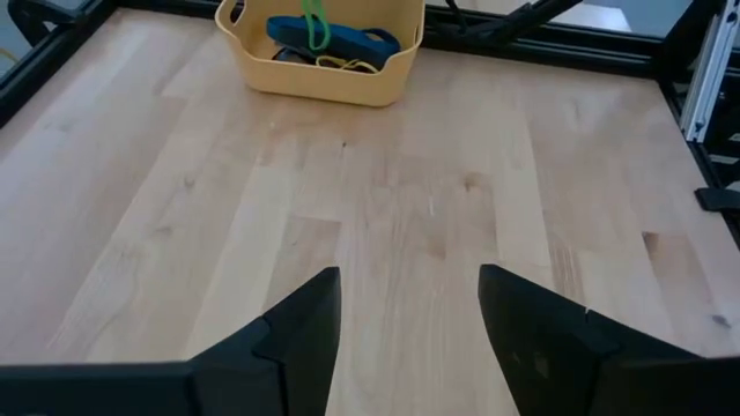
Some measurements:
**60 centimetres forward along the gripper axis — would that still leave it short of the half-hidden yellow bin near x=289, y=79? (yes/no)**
No.

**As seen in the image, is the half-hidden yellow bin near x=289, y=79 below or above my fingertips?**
Above.

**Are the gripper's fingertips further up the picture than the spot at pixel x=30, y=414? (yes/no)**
Yes.

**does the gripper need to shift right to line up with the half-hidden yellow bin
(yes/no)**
No.

